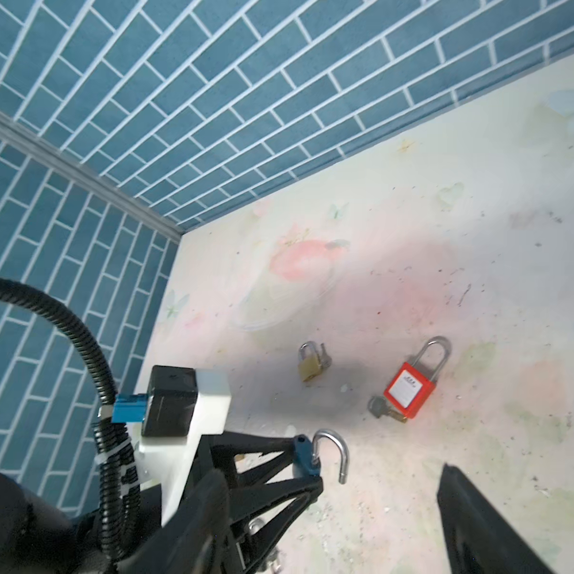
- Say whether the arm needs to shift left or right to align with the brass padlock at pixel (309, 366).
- Left
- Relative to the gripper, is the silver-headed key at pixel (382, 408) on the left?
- No
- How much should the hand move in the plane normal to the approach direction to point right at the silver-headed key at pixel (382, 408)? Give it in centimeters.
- 7.0 cm right and 19.7 cm down
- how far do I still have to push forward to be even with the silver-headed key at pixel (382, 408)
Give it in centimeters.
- 23.2 cm
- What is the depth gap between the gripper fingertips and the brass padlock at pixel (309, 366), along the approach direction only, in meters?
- 0.316 m
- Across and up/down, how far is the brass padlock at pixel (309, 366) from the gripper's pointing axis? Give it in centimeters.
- 2.2 cm left and 20.3 cm down
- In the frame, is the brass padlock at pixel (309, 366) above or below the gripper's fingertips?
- Above
